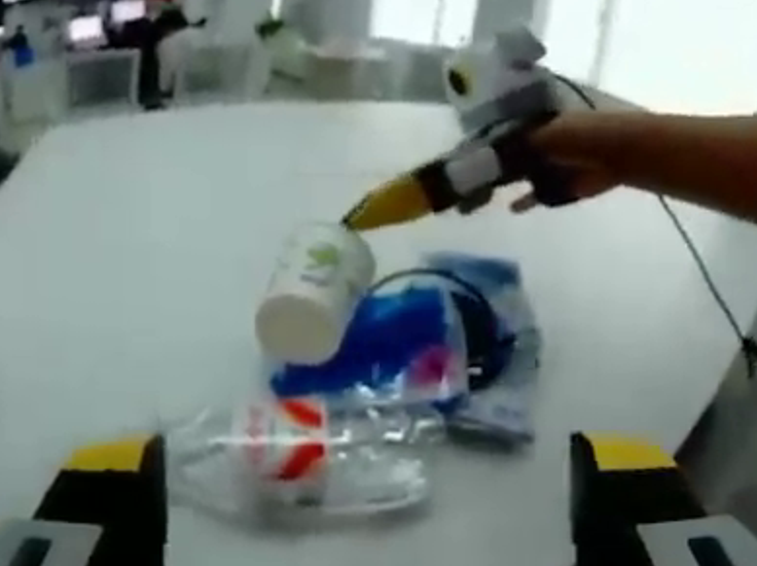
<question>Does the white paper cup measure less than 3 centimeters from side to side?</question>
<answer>no</answer>
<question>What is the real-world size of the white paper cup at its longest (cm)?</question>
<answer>9.8 centimeters</answer>
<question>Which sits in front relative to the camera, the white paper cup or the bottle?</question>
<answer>the bottle</answer>
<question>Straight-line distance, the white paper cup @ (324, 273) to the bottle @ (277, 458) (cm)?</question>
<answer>11.1 centimeters</answer>
